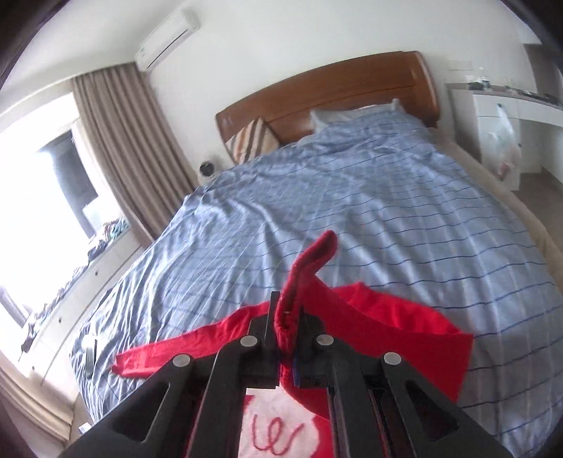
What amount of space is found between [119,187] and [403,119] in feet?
7.645

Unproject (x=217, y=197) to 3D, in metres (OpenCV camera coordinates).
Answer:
(-0.363, -0.243, 1.121)

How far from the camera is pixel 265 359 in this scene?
0.074 m

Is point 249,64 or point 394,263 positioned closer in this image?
point 394,263

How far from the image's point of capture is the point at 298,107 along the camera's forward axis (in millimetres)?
1411

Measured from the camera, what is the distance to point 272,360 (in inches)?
2.89

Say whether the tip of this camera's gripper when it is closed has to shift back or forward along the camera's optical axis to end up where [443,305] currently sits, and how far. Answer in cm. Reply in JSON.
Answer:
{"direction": "forward", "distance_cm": 12.3}

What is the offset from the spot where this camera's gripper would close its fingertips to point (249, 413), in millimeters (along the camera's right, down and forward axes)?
(-50, 207, 105)

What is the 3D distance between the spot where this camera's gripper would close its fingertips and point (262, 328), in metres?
0.040

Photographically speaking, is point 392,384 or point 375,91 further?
point 375,91

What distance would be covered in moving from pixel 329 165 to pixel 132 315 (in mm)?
1001

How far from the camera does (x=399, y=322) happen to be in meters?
0.266

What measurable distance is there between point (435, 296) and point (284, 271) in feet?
1.021

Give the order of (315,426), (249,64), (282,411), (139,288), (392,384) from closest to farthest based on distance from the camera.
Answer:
(392,384) < (315,426) < (282,411) < (139,288) < (249,64)

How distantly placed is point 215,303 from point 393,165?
76.9cm

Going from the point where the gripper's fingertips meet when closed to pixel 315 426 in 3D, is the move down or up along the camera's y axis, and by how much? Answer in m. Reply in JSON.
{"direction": "down", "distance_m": 0.193}

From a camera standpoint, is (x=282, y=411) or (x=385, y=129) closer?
(x=282, y=411)

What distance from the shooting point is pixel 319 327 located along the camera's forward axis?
0.294 feet

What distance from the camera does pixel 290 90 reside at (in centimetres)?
135.9

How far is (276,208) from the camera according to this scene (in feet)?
2.540

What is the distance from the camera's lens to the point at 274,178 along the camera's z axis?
1071 mm

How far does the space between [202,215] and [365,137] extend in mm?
968

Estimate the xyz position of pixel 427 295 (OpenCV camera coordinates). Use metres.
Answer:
(0.225, 0.083, 0.278)

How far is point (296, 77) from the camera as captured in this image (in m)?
1.291

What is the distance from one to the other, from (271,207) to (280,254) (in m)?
0.311

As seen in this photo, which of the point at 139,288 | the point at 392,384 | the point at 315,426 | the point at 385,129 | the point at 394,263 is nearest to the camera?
the point at 392,384

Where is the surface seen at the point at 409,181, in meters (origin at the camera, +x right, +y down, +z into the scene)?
(0.400, -0.194, 0.592)
